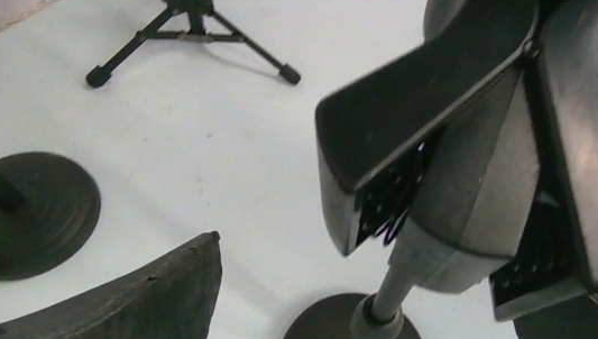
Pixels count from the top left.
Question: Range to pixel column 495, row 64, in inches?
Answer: ~2.7 inches

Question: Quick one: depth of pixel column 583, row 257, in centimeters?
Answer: ~5.9 centimeters

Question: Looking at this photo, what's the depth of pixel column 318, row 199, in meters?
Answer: ~0.423 meters

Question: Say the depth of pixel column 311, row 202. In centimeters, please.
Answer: ~42.2 centimeters

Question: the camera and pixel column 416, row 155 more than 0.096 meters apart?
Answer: no

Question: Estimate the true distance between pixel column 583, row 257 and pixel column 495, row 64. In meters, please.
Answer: ~0.030 meters

